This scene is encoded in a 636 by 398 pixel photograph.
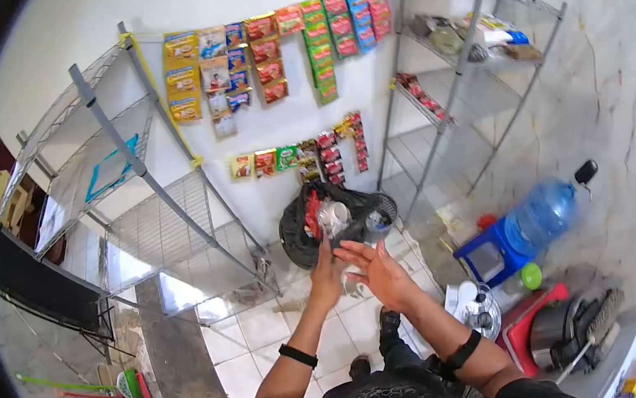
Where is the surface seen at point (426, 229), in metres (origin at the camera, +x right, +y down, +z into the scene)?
(0.710, 0.200, 1.565)

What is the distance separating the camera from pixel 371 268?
427 mm

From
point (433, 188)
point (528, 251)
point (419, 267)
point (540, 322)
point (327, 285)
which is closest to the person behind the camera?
point (327, 285)

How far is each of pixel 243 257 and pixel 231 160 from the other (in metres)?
0.47

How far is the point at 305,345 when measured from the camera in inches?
17.40

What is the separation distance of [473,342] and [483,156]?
4.629ft

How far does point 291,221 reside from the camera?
1.09m

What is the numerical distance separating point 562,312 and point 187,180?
5.414ft

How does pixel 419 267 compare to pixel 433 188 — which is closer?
pixel 419 267

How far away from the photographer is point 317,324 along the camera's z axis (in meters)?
0.47

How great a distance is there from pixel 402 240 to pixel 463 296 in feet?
1.95

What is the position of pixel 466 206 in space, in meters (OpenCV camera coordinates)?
(1.045, 0.052, 1.577)

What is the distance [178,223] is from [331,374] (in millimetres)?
1107

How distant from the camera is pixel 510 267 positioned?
1.03 metres

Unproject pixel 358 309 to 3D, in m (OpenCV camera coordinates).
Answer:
(0.218, 0.637, 1.359)

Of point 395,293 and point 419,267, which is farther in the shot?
point 419,267

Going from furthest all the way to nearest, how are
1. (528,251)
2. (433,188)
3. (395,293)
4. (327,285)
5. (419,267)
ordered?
(433,188) > (419,267) > (528,251) > (327,285) > (395,293)

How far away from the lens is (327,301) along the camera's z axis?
48.2 cm

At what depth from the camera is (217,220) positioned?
1170 millimetres

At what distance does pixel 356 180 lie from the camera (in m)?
1.47

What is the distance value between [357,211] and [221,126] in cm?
66.3

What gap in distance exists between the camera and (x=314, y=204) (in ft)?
3.94

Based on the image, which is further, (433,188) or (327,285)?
(433,188)
